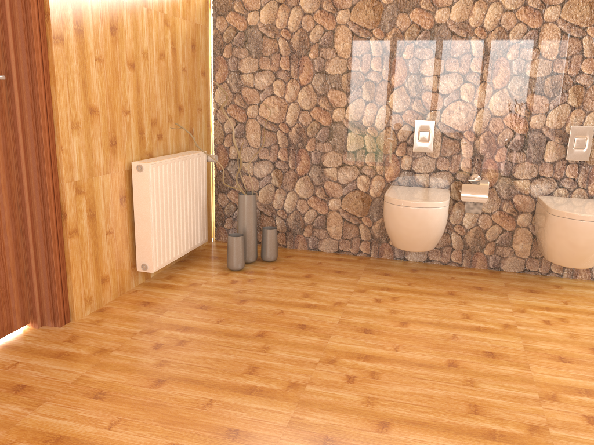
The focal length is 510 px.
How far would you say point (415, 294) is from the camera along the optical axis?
9.39ft

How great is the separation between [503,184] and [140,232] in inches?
85.2

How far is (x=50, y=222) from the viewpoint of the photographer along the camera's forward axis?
7.31 ft

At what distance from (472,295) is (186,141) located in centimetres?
197

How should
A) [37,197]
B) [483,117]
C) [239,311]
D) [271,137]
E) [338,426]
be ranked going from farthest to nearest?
[271,137] > [483,117] > [239,311] > [37,197] > [338,426]

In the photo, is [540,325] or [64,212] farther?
[540,325]

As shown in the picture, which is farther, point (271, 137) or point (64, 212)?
point (271, 137)

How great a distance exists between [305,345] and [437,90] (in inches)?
71.3

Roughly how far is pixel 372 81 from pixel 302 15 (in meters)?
0.61

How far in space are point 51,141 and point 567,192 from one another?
2.80 m

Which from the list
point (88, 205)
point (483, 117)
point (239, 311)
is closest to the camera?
point (88, 205)

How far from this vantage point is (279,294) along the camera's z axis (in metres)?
2.82

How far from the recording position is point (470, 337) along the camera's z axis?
2.36m

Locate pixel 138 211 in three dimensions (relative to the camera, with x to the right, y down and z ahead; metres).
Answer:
(-0.84, -0.06, 2.73)

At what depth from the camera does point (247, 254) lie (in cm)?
327

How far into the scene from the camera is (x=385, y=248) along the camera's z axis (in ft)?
11.3

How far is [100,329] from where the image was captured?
2.33 meters

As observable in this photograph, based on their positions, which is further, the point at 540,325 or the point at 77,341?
the point at 540,325

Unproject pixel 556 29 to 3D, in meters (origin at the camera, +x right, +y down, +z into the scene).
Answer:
(1.46, -1.09, 2.90)

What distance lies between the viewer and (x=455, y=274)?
10.5ft

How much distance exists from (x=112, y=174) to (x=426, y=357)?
1.72m

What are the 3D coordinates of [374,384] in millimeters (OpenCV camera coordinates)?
(293, 614, 1949)

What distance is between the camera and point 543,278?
125 inches
